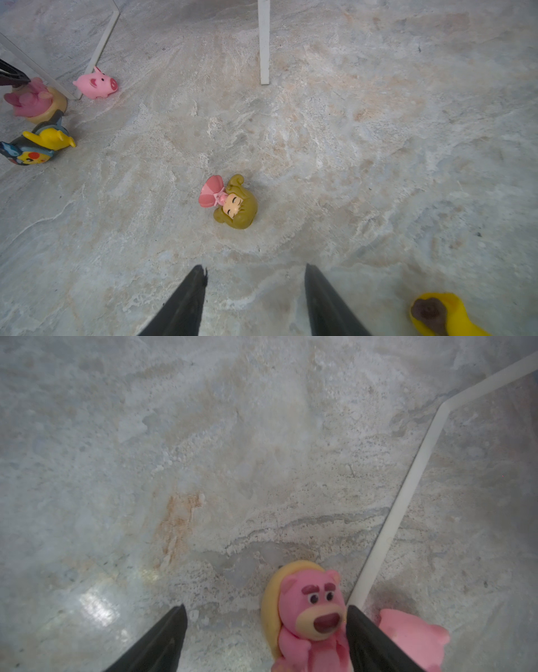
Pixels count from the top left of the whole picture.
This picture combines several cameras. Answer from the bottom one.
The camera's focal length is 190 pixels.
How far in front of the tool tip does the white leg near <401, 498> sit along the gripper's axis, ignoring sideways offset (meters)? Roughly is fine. 0.08 m
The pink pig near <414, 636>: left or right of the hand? right
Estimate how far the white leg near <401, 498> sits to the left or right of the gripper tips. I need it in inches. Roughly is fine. right 5 in
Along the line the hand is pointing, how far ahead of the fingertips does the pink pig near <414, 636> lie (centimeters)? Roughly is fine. 1 cm
